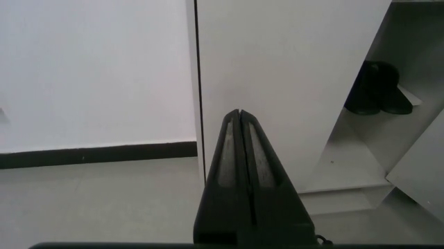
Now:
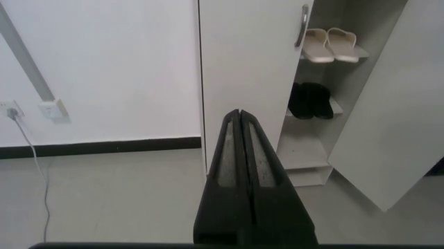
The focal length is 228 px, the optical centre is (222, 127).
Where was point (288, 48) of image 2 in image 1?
out of view
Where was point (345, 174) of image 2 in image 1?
[423, 202]
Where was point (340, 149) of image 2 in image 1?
[416, 162]
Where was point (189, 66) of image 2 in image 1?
[177, 34]
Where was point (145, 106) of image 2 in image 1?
[115, 99]
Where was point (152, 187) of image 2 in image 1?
[127, 216]
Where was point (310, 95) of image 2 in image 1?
[367, 77]
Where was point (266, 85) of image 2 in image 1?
[318, 44]
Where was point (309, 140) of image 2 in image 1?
[353, 147]
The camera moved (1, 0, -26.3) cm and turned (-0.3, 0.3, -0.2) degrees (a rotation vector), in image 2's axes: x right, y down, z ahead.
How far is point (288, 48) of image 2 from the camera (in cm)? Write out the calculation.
In image 1: out of view, so can't triangulate
Depth by eye ≈ 47.3 cm
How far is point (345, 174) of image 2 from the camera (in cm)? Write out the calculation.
In image 1: (423, 202)
Lens distortion: small
Without the rotation = (423, 202) rotated by (0.3, -0.3, 0.2) degrees = (420, 201)
Shift in x = 420 − 345 = 75 px
Pixels from centre = 420 − 222 = 198 px
Depth = (focal length × move right − pixels from centre × move ahead) ÷ shift = (228 × 1 − 198 × (-26.3)) ÷ 75 = (228 − (-5207.4)) ÷ 75 = 5435.4 ÷ 75 = 72.5 cm
